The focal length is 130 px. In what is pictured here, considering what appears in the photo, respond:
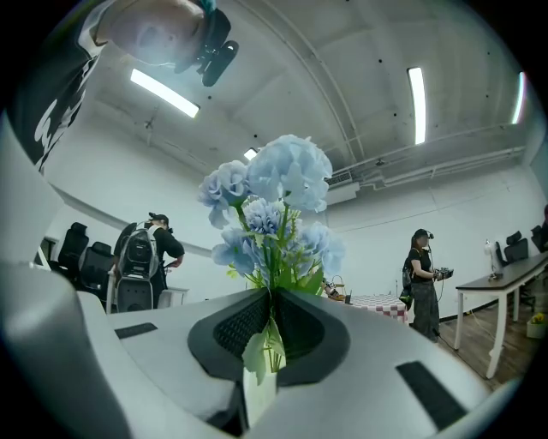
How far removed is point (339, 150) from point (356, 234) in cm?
190.3

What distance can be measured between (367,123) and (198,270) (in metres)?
4.46

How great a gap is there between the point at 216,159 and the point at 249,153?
4.014 ft

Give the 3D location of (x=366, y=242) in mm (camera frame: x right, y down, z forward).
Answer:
(2027, 445, 2461)

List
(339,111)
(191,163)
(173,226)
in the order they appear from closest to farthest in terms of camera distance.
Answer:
(339,111)
(173,226)
(191,163)

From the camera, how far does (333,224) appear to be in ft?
10.19

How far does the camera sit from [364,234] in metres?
2.55

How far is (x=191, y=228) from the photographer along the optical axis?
2.36 m

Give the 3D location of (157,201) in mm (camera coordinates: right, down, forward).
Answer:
(-2182, -375, 1918)

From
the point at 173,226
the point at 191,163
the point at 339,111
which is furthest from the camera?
the point at 191,163

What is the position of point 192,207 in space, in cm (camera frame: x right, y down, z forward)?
(-173.0, -29.5, 243.9)

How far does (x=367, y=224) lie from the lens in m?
2.56

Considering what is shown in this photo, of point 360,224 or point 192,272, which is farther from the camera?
point 360,224

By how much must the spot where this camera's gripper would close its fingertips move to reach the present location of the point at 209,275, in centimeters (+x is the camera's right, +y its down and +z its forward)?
(-137.7, 108.9, 235.4)

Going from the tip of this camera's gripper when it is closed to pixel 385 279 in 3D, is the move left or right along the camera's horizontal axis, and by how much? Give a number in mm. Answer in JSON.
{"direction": "right", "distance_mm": 2215}

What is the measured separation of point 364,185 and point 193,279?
13.181 feet

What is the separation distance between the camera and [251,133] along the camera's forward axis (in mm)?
2154

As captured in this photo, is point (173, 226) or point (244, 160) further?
point (244, 160)

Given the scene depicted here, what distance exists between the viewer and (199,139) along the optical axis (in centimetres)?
213.3

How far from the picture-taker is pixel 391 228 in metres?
2.18

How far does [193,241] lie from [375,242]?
12.499 feet

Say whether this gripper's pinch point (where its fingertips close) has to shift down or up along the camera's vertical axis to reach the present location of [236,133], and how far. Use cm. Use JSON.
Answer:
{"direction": "up", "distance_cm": 174.4}

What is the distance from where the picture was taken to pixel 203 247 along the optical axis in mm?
2476

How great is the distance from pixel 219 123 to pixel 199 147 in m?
0.72

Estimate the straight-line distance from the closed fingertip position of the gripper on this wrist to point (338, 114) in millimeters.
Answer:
2816

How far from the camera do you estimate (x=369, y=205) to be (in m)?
2.64
